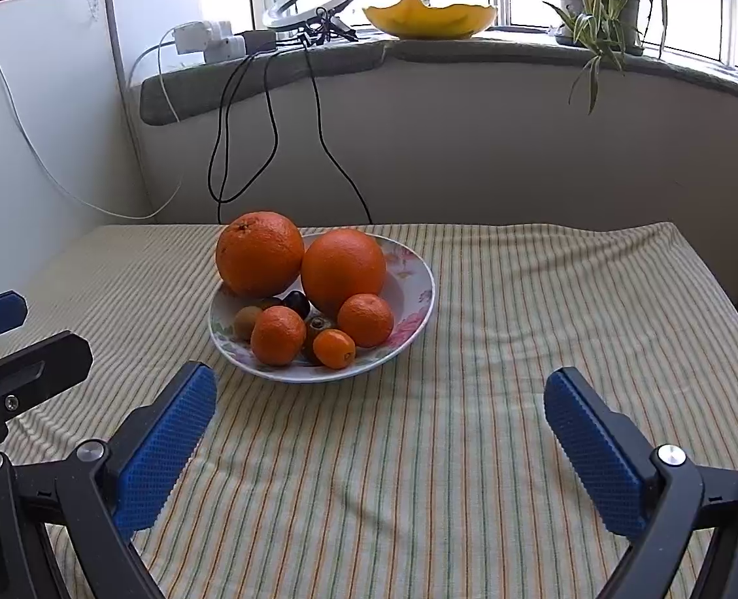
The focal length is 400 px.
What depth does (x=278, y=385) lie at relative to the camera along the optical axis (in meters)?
0.282

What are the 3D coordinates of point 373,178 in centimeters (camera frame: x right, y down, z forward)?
(0.6, -17.5, 56.2)

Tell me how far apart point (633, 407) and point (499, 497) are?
4.49 inches

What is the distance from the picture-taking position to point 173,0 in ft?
1.883

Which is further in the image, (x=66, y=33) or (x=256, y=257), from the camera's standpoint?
(x=66, y=33)

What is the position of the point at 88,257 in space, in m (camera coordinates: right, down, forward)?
(-0.387, -0.046, 0.455)

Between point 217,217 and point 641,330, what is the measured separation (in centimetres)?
57.7

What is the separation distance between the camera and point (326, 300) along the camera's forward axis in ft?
0.961

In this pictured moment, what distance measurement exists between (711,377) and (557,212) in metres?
0.380

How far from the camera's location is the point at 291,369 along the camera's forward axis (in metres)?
0.260

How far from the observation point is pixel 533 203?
1.783ft

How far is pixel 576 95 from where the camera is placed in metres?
0.434

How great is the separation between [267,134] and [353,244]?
33.9cm

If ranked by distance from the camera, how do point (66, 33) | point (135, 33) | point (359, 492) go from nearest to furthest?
1. point (359, 492)
2. point (66, 33)
3. point (135, 33)

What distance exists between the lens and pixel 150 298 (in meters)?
0.376

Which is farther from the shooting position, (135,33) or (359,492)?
(135,33)

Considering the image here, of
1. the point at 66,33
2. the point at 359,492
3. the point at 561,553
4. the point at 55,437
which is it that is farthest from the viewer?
the point at 66,33

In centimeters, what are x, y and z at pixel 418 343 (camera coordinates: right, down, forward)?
(3.7, 3.4, 30.2)

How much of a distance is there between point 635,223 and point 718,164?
186mm

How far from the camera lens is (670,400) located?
8.58 inches

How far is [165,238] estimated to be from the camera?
47.4cm

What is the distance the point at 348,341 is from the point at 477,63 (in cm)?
40.4
